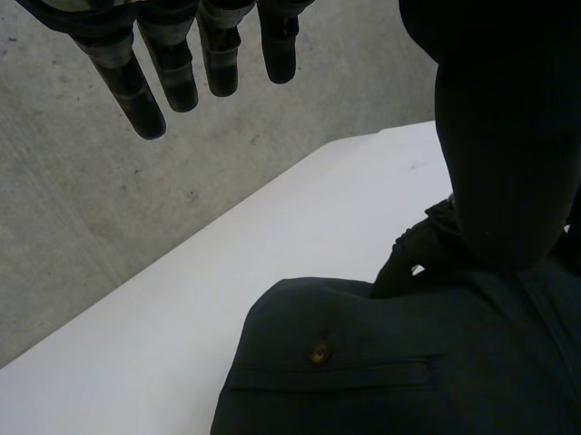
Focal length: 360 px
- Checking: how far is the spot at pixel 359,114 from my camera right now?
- The camera is 1.105 m from the spot at pixel 359,114.
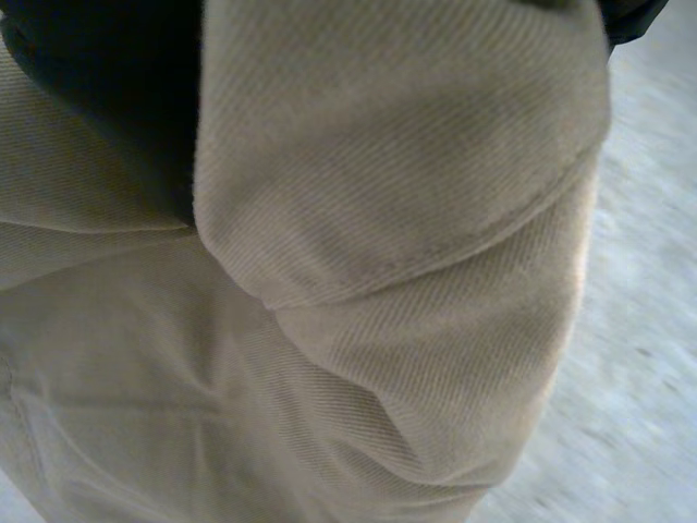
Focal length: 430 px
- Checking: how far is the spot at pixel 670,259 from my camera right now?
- The camera is 0.666 m from the spot at pixel 670,259.
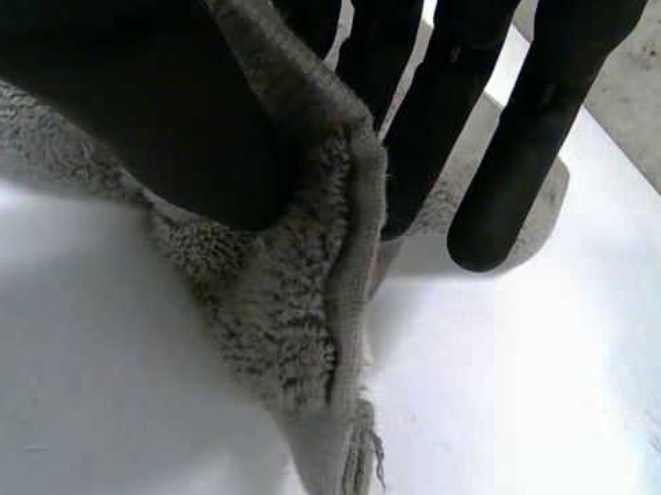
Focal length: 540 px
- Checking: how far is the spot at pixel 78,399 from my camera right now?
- The camera is 0.112 m from the spot at pixel 78,399.
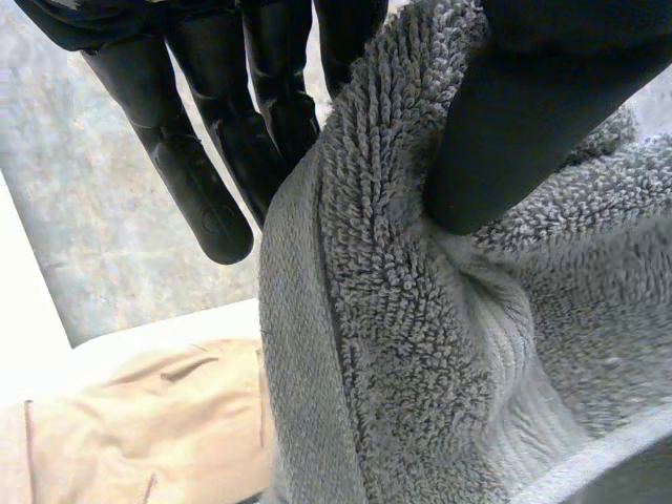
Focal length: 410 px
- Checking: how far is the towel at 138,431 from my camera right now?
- The camera is 0.337 m from the towel at 138,431.
